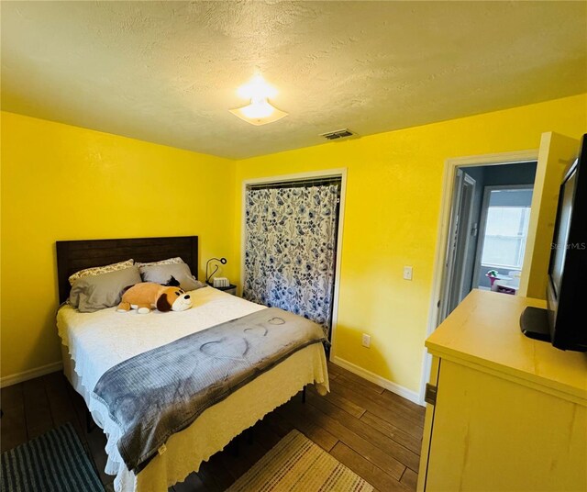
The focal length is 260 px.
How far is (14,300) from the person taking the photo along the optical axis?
2229 millimetres

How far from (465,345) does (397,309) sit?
170 cm

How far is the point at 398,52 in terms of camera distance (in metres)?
1.22

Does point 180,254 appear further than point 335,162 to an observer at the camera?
Yes

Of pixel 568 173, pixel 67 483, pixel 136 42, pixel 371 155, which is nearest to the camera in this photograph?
pixel 568 173

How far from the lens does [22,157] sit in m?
2.15

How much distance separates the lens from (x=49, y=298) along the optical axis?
2.39m

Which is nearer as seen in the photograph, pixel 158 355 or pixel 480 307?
pixel 480 307

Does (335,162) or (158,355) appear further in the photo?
(335,162)

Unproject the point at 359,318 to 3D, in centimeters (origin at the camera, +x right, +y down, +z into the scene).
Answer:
(66, 72, 259)

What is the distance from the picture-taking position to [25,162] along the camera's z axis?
217cm

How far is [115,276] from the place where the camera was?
240 centimetres

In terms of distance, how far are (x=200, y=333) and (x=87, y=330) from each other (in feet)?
2.63

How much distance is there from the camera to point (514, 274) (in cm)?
404

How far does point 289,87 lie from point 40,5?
1098 mm

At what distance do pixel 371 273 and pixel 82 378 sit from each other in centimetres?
232

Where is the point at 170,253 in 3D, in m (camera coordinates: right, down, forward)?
(-1.46, 0.09, 3.11)

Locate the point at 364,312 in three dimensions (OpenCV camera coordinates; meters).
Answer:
(0.69, 0.65, 2.55)

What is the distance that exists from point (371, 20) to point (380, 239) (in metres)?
1.67

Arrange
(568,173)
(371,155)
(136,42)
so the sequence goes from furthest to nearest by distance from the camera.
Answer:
(371,155), (136,42), (568,173)

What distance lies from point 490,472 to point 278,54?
1.69 m

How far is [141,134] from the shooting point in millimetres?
2570

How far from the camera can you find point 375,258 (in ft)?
8.01
